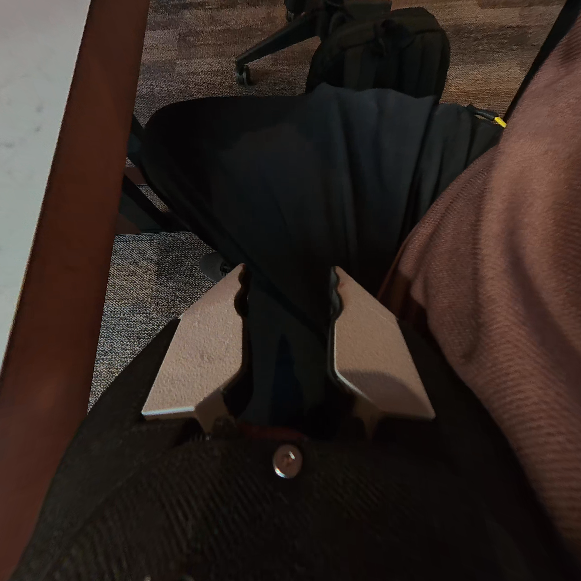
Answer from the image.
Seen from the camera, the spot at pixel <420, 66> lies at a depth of 461 mm.
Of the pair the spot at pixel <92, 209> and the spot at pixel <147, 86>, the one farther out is the spot at pixel <147, 86>.
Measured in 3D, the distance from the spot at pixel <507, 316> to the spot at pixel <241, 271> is 105 mm.
